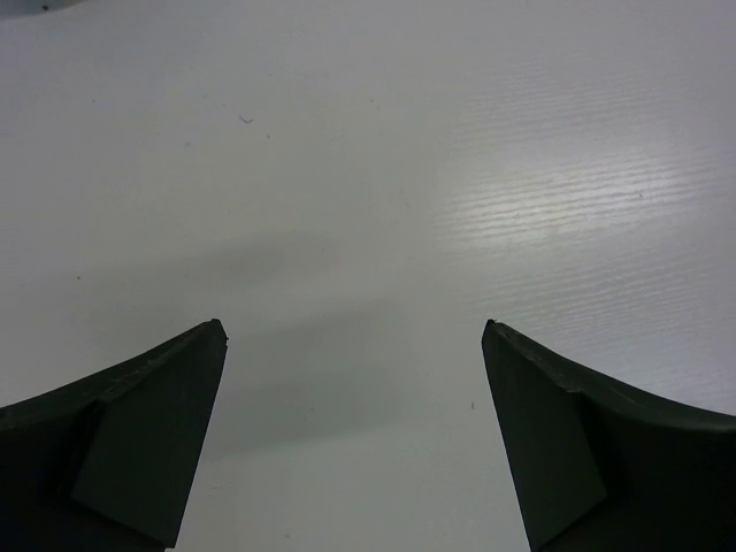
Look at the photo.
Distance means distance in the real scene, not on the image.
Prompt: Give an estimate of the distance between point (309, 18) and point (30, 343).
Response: 27.0 centimetres.

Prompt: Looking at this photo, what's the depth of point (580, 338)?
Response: 27.2 centimetres.

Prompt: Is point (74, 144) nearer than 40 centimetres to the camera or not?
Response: Yes.

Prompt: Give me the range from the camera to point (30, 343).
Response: 28.8 centimetres.

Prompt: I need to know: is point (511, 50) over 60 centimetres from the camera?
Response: No.

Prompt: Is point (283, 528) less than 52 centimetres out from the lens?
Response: Yes.

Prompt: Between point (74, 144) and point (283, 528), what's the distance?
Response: 27.7 centimetres.

